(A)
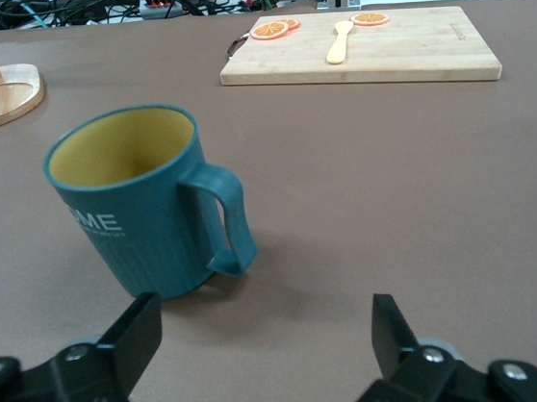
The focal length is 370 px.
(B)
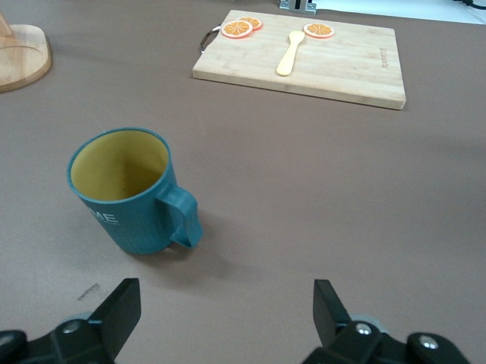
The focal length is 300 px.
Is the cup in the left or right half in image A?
left
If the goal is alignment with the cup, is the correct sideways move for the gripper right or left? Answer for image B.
left
